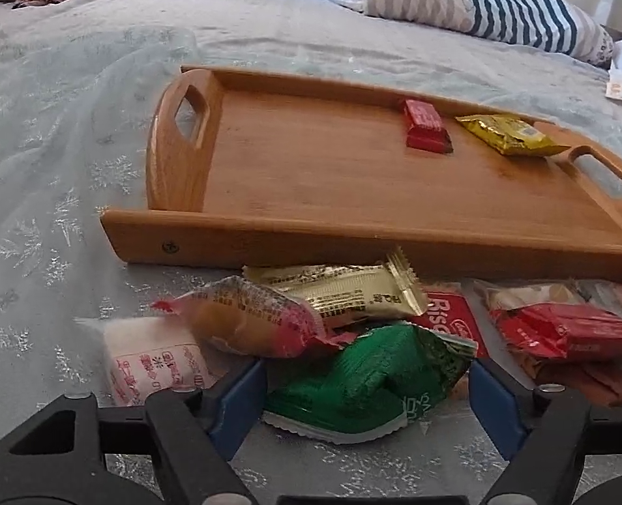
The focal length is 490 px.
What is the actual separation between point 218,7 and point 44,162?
0.76m

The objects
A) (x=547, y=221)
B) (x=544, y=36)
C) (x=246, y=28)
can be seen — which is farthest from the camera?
(x=544, y=36)

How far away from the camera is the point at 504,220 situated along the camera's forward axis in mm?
291

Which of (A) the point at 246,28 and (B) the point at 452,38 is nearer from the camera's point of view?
(A) the point at 246,28

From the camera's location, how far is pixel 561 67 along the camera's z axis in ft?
3.57

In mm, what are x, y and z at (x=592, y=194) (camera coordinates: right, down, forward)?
(230, -48, 351)

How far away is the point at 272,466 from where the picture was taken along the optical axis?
5.59 inches

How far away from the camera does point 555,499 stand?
5.7 cm

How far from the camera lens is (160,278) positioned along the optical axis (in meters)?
0.21

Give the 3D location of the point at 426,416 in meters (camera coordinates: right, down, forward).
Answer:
(0.040, 0.059, 0.164)

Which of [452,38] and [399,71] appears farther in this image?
[452,38]

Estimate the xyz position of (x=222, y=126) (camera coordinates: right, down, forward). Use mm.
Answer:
(-66, -90, 341)

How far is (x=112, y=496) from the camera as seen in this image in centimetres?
6.0

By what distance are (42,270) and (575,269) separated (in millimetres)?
273

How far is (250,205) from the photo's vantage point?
258 mm

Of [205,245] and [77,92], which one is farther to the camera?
[77,92]

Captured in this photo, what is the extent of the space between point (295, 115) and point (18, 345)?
0.925ft

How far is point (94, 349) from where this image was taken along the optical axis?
0.540 ft

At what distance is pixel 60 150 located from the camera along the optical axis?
28.0cm

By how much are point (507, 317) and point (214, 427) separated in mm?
136

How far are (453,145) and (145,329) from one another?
30.3 centimetres

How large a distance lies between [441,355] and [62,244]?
0.576 feet

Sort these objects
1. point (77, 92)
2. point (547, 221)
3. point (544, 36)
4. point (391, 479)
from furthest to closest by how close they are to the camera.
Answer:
point (544, 36) → point (77, 92) → point (547, 221) → point (391, 479)
